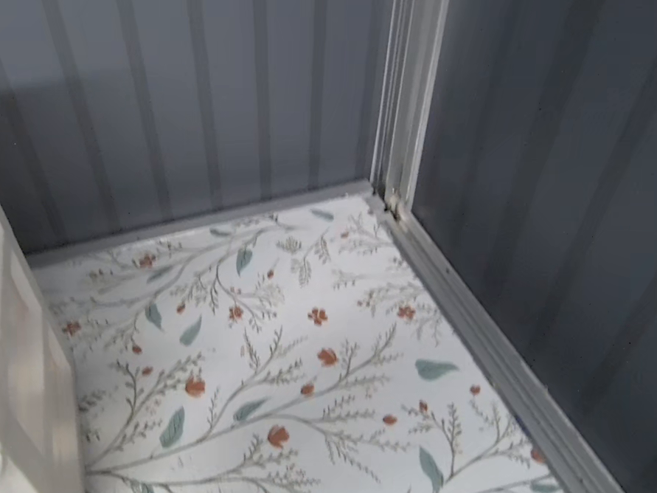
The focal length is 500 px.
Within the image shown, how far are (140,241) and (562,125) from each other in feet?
1.228

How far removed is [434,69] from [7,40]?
37.0cm

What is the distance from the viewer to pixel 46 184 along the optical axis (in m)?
0.441

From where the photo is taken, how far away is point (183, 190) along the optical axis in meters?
0.502

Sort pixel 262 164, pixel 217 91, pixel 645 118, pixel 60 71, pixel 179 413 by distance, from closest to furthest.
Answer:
1. pixel 645 118
2. pixel 179 413
3. pixel 60 71
4. pixel 217 91
5. pixel 262 164

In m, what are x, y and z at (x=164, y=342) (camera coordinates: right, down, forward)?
(-0.139, 0.075, 0.395)

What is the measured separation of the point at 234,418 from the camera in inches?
13.91

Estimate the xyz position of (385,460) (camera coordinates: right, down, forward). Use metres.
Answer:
(0.035, 0.135, 0.341)

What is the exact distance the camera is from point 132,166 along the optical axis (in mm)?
465

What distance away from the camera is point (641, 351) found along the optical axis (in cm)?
34.1

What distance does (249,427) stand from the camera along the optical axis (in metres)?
0.349

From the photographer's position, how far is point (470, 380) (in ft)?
1.291

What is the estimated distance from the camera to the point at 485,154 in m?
0.444

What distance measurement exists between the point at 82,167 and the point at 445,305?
35.5 cm

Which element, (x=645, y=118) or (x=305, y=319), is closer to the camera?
(x=645, y=118)

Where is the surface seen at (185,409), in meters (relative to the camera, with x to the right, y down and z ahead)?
(-0.109, 0.113, 0.355)

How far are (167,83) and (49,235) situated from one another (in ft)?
0.631

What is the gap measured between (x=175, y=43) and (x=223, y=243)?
0.574 ft

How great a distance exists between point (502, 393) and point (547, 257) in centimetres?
10.1

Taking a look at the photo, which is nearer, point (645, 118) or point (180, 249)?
point (645, 118)

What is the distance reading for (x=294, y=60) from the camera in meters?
0.466

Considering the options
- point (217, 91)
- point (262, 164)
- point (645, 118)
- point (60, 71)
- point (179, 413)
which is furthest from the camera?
point (262, 164)

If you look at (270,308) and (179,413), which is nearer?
(179,413)
